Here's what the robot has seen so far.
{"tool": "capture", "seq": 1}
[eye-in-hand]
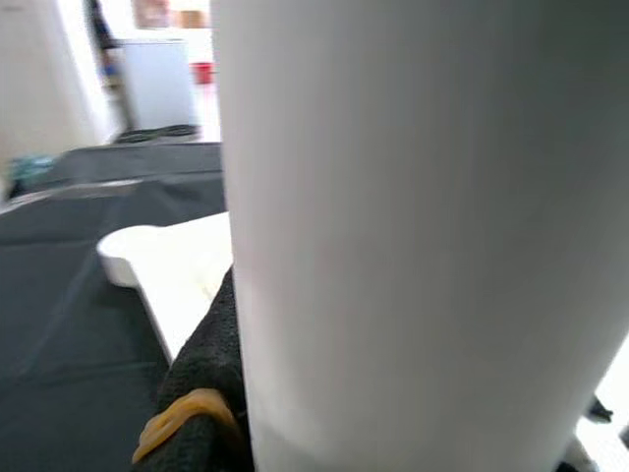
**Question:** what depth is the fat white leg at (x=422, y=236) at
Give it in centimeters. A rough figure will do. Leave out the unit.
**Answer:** 5

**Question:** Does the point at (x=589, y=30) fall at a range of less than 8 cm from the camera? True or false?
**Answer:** True.

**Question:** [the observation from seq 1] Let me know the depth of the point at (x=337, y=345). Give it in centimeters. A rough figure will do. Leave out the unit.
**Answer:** 6

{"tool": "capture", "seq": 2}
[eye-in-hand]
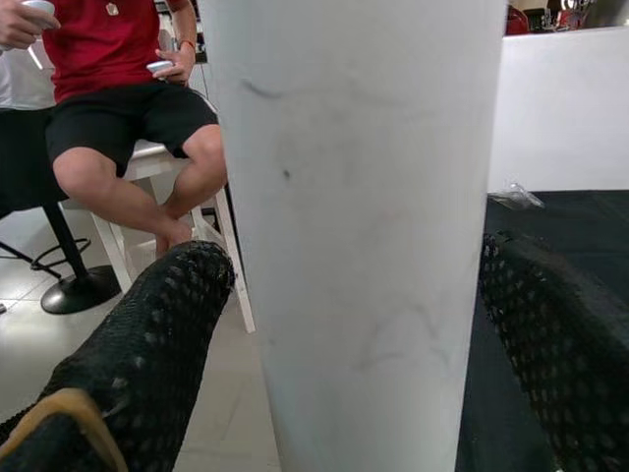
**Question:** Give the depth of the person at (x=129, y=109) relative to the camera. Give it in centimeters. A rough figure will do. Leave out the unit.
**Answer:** 99

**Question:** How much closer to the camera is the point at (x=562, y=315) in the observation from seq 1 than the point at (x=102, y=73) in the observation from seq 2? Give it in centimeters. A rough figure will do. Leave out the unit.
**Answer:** 94

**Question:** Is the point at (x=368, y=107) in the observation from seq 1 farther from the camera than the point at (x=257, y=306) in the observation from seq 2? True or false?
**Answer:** False.

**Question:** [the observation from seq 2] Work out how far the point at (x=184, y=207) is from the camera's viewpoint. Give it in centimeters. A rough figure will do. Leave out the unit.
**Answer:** 101

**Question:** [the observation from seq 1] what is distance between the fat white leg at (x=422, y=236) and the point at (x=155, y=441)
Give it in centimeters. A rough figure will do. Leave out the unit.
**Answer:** 5

